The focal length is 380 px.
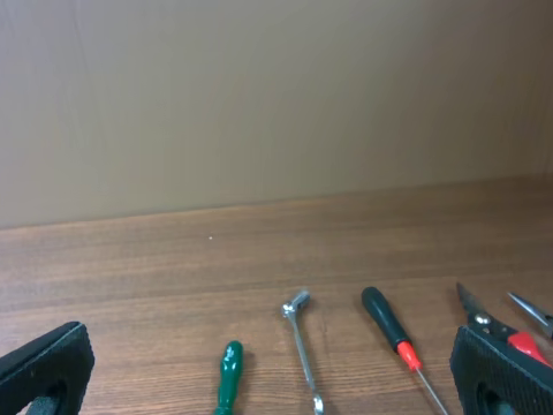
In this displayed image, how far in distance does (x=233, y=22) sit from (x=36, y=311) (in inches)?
17.58

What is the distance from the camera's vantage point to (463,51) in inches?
22.11

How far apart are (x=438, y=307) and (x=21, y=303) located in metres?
0.467

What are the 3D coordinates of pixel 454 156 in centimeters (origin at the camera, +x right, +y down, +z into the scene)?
(30.1, -8.7, 63.3)

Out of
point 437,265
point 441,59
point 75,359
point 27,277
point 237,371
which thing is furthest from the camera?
point 441,59

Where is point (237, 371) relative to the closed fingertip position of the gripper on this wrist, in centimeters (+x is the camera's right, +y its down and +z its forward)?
(-3.0, 10.0, 21.2)

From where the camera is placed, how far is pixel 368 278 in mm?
429

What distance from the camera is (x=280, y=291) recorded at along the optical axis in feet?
1.373

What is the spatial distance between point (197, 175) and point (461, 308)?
0.427 m

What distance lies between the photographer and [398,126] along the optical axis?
60.4cm

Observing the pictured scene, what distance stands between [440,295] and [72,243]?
0.510 m

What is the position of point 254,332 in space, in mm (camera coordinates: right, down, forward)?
(-22, 122, 364)

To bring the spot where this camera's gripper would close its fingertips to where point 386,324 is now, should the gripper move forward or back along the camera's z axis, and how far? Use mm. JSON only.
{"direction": "forward", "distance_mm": 244}

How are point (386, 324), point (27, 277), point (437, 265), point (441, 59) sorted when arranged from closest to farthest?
point (386, 324) < point (437, 265) < point (27, 277) < point (441, 59)

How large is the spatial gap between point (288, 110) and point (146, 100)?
216 millimetres

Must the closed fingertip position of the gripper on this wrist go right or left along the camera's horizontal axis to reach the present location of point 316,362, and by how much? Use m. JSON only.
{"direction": "right", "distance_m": 0.036}

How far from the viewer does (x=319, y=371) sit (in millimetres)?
316

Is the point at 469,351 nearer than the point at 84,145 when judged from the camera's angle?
Yes

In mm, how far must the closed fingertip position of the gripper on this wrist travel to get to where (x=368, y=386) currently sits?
244

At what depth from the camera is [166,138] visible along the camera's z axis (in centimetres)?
58.8

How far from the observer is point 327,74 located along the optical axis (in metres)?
0.563

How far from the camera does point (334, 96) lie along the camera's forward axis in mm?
577

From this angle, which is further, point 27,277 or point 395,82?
point 395,82

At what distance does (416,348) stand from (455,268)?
0.143 metres

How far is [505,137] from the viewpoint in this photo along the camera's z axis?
62.5cm

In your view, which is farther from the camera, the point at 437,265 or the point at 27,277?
the point at 27,277

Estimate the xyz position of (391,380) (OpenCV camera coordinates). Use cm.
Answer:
(9.3, 14.0, 30.2)
